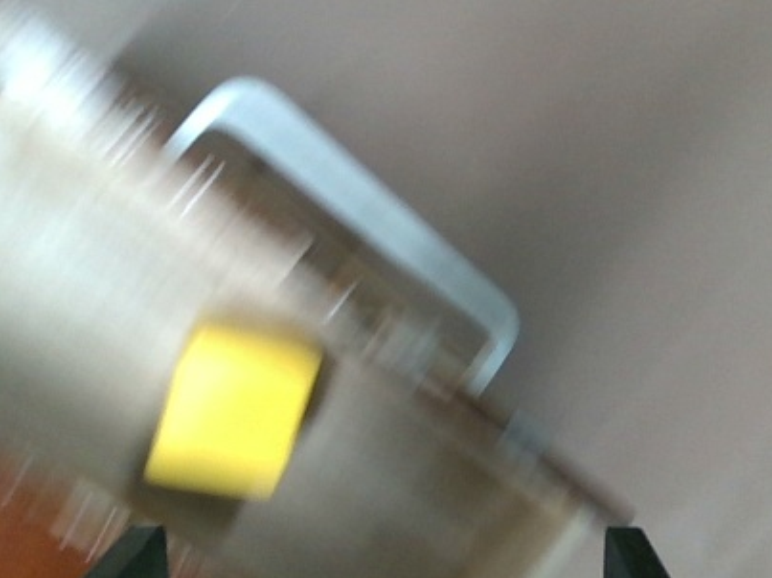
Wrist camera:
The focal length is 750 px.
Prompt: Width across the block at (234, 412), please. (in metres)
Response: 0.056 metres

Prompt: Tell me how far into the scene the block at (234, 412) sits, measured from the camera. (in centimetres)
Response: Somewhere near 30.4 centimetres.

